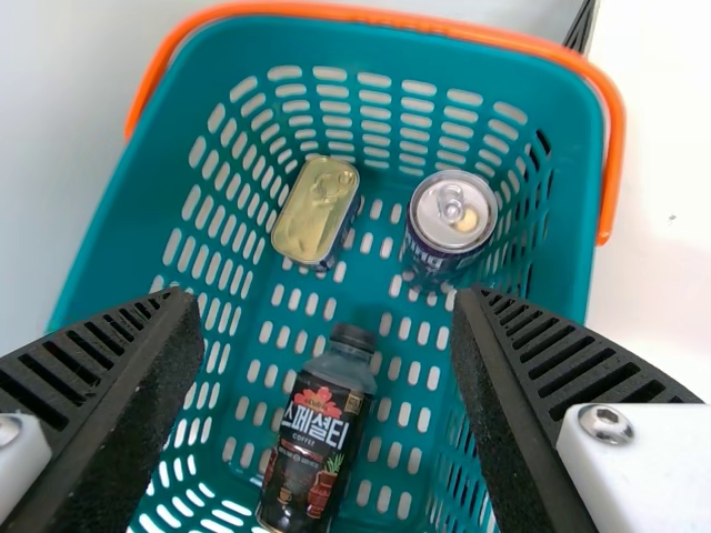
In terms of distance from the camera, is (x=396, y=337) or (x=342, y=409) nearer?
(x=342, y=409)

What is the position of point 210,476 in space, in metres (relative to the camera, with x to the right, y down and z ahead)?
(-0.126, 0.189, 0.375)

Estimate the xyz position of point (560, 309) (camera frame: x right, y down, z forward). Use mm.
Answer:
(101, 24, 213)

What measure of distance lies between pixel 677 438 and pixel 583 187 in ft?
0.61

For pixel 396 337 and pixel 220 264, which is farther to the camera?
pixel 396 337

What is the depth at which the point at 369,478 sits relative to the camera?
0.38 meters

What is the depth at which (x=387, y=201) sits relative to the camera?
44.5cm

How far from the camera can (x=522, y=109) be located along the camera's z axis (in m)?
0.29

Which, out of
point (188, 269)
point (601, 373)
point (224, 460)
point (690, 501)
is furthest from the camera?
point (224, 460)

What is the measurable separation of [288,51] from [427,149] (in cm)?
14.3

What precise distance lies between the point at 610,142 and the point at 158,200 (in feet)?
0.87

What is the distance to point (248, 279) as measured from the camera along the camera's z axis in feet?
1.31

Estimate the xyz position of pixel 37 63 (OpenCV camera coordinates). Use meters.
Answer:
(-0.268, -0.165, 0.361)

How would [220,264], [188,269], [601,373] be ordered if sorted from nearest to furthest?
[601,373], [188,269], [220,264]

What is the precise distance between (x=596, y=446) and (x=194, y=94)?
0.30 m

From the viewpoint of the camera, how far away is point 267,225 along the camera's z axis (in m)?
0.41

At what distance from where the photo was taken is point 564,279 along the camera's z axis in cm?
21.6

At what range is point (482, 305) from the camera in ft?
0.35

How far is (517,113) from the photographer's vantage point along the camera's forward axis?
303mm

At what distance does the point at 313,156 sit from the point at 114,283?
0.776 ft

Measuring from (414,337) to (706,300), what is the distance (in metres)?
0.22

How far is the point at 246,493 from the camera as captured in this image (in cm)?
37.3
